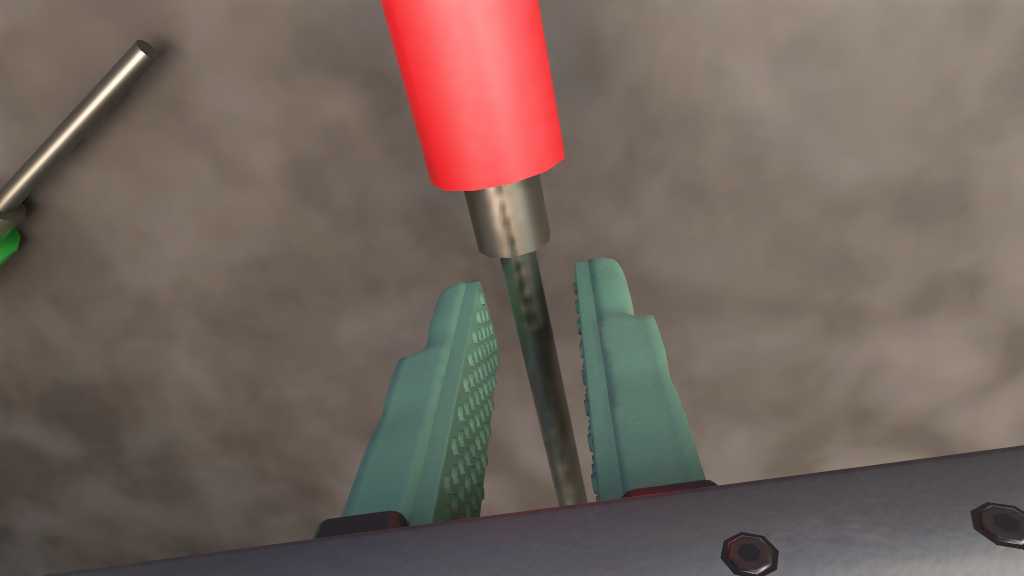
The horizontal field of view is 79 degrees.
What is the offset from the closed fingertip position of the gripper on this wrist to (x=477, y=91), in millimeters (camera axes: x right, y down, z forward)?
(-12, -38, -45)

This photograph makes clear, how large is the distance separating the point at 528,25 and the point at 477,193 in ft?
0.106

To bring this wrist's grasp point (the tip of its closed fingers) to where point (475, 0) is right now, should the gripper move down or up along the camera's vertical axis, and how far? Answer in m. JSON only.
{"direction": "up", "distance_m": 0.051}

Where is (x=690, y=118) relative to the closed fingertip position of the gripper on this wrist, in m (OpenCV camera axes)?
(0.060, -0.067, 0.079)

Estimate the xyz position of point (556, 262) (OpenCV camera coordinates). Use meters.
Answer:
(0.019, -0.011, 0.261)

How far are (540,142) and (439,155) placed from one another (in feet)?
0.062

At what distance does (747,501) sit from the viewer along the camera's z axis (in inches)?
2.36

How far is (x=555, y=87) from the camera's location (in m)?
0.229

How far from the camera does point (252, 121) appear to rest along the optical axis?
0.239 metres

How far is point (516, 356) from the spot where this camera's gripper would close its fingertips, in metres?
0.134

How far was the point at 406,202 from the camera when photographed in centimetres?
25.2

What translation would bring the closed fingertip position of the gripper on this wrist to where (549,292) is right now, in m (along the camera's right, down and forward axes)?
(0.010, -0.003, 0.115)

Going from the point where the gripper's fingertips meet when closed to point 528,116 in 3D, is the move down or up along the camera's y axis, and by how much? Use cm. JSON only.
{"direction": "up", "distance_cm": 3.5}

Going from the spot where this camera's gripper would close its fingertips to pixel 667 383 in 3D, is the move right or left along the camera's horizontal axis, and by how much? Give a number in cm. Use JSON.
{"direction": "right", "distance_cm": 1.9}

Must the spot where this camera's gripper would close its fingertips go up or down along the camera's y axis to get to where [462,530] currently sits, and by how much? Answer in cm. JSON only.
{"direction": "down", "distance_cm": 2.1}

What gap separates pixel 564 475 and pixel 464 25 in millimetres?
109

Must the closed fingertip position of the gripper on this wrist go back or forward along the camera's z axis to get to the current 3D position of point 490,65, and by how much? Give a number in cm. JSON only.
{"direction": "back", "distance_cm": 4.7}

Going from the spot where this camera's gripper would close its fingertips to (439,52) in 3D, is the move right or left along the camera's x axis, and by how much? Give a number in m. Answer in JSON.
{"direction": "left", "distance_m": 0.018}

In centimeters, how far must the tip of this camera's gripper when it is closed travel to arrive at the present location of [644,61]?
11.8

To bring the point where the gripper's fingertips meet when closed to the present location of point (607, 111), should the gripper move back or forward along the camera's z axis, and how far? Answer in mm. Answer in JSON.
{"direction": "forward", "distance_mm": 79}
